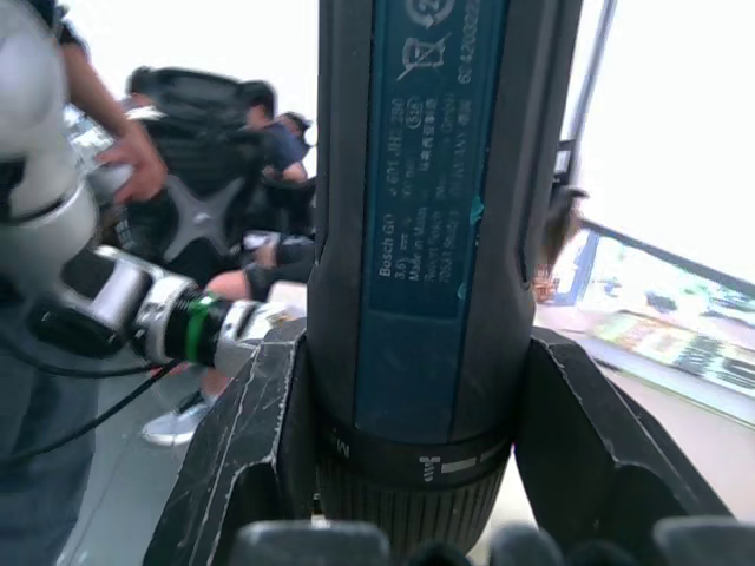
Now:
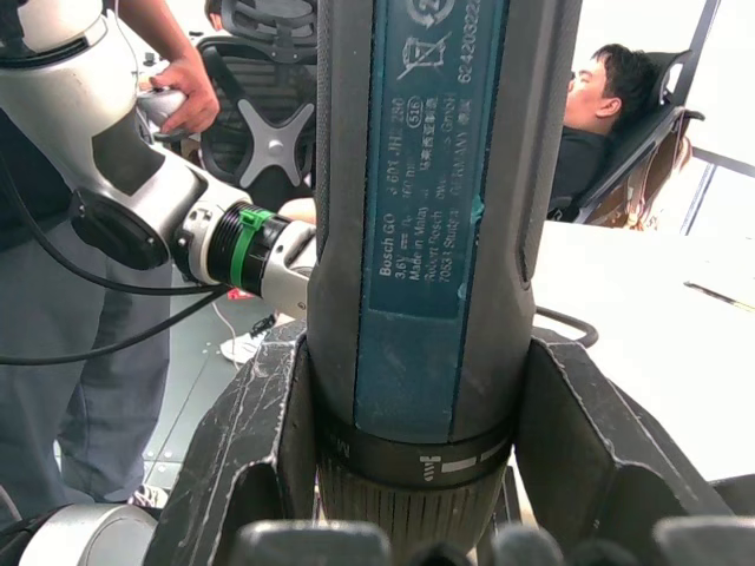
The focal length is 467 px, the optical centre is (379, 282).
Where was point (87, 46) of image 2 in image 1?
[64, 201]
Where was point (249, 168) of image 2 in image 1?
[175, 241]
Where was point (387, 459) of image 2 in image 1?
on the gripper
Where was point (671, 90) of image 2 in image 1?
[560, 171]
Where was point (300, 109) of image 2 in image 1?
[227, 183]
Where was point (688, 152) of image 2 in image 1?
[576, 225]
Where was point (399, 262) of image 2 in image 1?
moved
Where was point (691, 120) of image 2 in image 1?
[576, 198]
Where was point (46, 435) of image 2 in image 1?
out of view
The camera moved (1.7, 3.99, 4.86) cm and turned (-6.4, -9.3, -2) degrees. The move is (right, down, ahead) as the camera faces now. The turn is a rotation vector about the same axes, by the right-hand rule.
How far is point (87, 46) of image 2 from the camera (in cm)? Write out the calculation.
Same point in image 1: (64, 201)
Lens distortion: small
With the camera's turn undone = (64, 201) rotated by (6.4, 9.3, 2) degrees = (161, 147)
Disparity in y = 147 - 46 = 101 px
Pixels from centre = 147 - 282 = -135 px
Depth = (focal length * move down - pixels from centre * move ahead) / disparity = (467 * 3.99 - (-135) * 4.86) / 101 = (1863.33 - (-656.1)) / 101 = 2519.43 / 101 = 24.9 cm
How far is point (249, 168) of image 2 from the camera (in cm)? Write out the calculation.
Same point in image 1: (175, 241)
Lens distortion: small
With the camera's turn undone = (175, 241) rotated by (6.4, 9.3, 2) degrees = (260, 186)
Disparity in y = 186 - 168 = 18 px
Pixels from centre = 186 - 282 = -96 px
Depth = (focal length * move down - pixels from centre * move ahead) / disparity = (467 * 3.99 - (-96) * 4.86) / 18 = (1863.33 - (-466.56)) / 18 = 2329.89 / 18 = 129.4 cm
